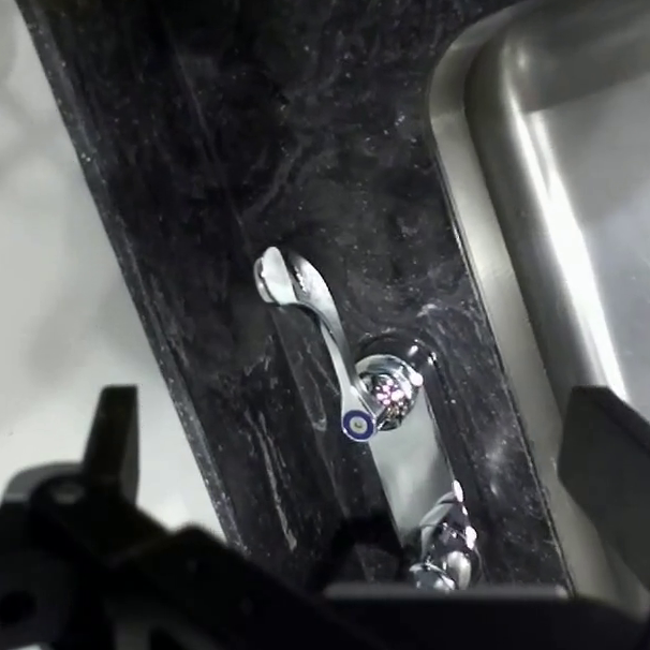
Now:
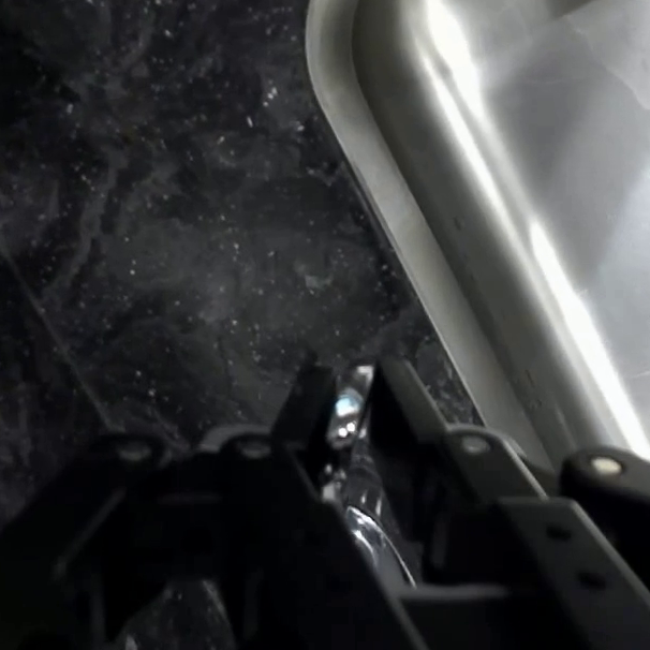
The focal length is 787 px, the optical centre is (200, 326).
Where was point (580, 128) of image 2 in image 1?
[613, 163]
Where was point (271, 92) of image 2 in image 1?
[401, 118]
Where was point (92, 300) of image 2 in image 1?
[272, 221]
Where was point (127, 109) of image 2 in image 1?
[315, 113]
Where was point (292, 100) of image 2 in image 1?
[412, 124]
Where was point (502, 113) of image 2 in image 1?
[560, 145]
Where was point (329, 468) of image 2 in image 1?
on the gripper
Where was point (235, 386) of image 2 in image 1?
[348, 286]
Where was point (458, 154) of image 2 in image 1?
[524, 168]
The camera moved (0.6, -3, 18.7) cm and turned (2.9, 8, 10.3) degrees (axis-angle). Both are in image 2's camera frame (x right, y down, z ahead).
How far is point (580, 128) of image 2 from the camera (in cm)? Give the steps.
Match in image 1: (613, 163)
Lens distortion: small
Without the rotation = (613, 163) rotated by (-2.9, -8, -10.3) degrees = (449, 155)
Shift in x = 449 - 580 = -131 px
Pixels from centre = 449 - 200 = 249 px
Depth = (focal length · move right - pixels from centre · move ahead) / shift = (787 · 0.6 - 249 · 18.7) / (-131) = (472.2 - 4656.3) / (-131) = -4184.1 / (-131) = 31.9 cm
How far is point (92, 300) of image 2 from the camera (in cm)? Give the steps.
Match in image 1: (272, 221)
Lens distortion: small
Without the rotation = (272, 221) rotated by (-2.9, -8, -10.3) degrees = (146, 260)
Shift in x = 146 - 92 = 54 px
Pixels from centre = 146 - 200 = -54 px
Depth = (focal length · move right - pixels from centre · move ahead) / shift = (787 · 0.6 - (-54) · 18.7) / 54 = (472.2 - (-1009.8)) / 54 = 1482 / 54 = 27.4 cm
